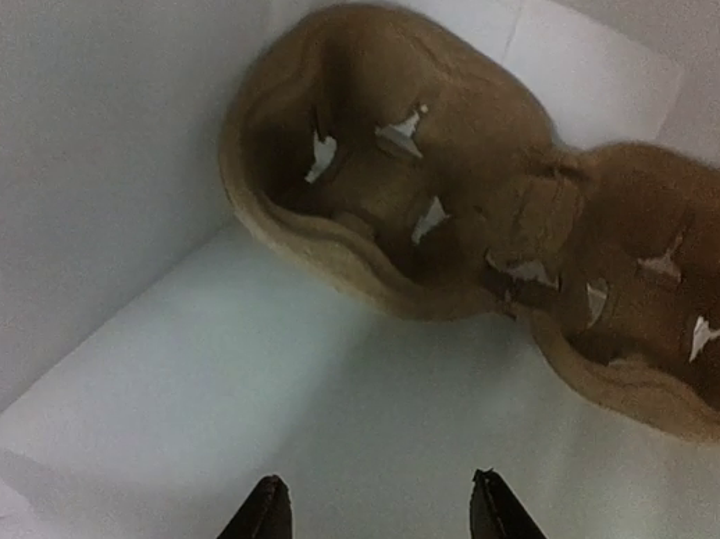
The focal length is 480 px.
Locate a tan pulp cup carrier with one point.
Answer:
(505, 221)

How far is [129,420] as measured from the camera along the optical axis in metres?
0.188

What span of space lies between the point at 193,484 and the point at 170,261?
10.1 cm

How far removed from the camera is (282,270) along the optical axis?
0.211m

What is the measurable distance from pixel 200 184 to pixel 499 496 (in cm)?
19.8

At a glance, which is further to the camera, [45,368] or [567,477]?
[45,368]

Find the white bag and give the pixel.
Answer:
[225, 393]

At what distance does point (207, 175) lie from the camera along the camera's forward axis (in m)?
0.228

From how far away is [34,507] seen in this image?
171mm

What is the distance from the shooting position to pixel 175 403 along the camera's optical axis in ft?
0.626

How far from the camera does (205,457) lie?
183 millimetres

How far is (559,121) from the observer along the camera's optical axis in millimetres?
248

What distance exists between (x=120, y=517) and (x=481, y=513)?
0.551 ft

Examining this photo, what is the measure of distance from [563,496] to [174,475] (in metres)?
0.161

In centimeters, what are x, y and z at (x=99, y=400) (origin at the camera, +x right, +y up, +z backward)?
(-11.9, -6.0, -19.1)

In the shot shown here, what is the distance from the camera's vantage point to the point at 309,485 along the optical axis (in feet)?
0.572

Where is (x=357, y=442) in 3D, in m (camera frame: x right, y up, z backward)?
(-0.001, -0.066, -0.174)

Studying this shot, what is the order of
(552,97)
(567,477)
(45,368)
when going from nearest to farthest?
(567,477) < (45,368) < (552,97)
